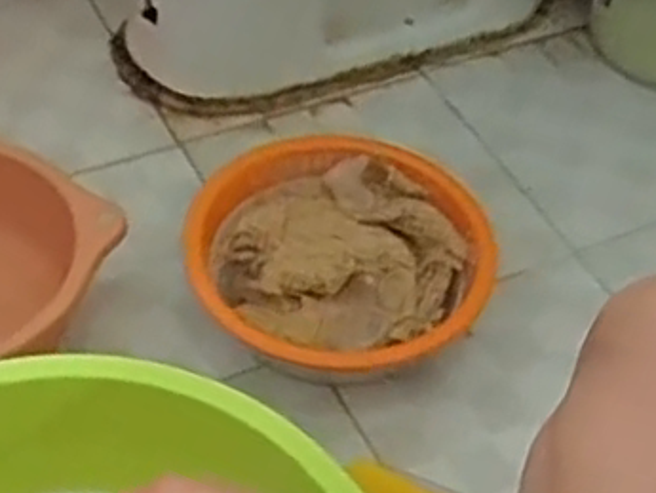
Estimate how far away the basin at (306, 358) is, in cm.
99.8
